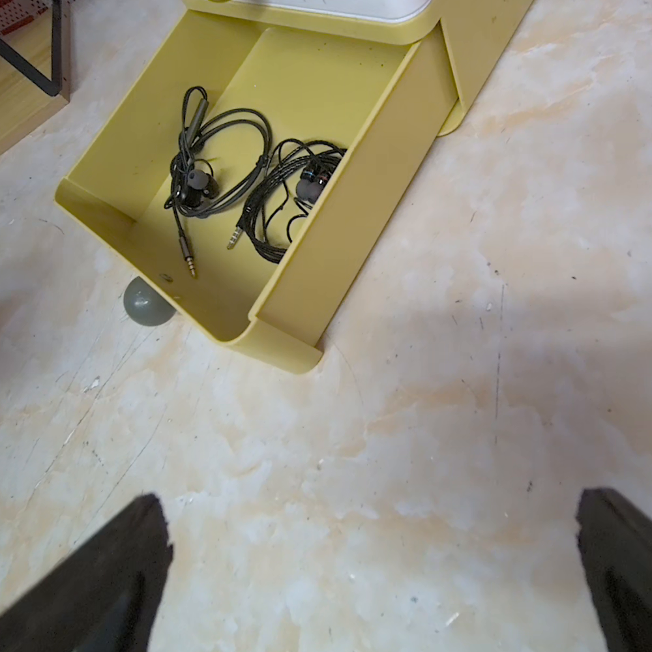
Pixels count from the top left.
Operator: What lateral correction lines the TCP up with the grey ball knob at <150, 310>?
Robot: left by 4.9 inches
Operator: What lateral correction lines the TCP up with the yellow drawer at <328, 79>?
Robot: left by 1.2 inches
Operator: What is the depth value of the yellow drawer at <328, 79>?
Robot: about 12.0 inches
Operator: What's the along-axis gap between the gripper tips and the grey ball knob at <150, 310>?
Robot: about 5.9 inches
Operator: How much do I need to move up or down, in my own frame, to center the gripper on the yellow drawer at <328, 79>?
Robot: up by 2.6 inches
